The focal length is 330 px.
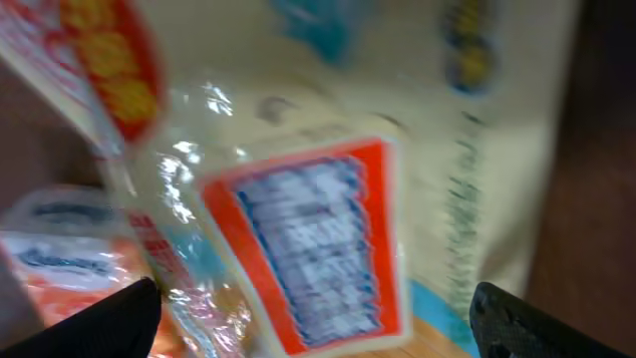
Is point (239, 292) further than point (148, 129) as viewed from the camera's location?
Yes

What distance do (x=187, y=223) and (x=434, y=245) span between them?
67mm

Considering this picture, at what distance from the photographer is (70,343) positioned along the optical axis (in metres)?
0.061

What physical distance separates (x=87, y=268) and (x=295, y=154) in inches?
3.47

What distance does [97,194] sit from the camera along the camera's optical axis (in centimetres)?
12.1

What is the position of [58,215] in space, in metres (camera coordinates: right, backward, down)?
(-0.088, -0.108, 0.012)

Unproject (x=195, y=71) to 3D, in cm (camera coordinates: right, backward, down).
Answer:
(-2.1, -5.5, -1.8)

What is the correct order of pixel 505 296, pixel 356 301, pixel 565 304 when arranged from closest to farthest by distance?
pixel 505 296, pixel 356 301, pixel 565 304

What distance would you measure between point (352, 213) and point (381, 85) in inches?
1.29

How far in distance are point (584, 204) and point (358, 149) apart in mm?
95

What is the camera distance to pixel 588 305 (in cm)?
13.6

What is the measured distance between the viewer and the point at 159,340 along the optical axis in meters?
0.127

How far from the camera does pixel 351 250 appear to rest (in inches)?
3.55

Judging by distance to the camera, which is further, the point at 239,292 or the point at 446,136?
the point at 239,292

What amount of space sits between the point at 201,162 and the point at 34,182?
10.7 cm

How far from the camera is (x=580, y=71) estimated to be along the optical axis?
9.1cm

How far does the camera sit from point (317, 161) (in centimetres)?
7.0

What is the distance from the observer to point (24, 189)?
0.128m

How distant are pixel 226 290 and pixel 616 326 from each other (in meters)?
0.164

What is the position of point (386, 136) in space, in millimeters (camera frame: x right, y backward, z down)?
(15, -69, -9)

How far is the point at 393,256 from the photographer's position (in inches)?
3.70

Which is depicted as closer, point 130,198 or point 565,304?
point 130,198

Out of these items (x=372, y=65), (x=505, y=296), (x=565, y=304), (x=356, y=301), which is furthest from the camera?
(x=565, y=304)
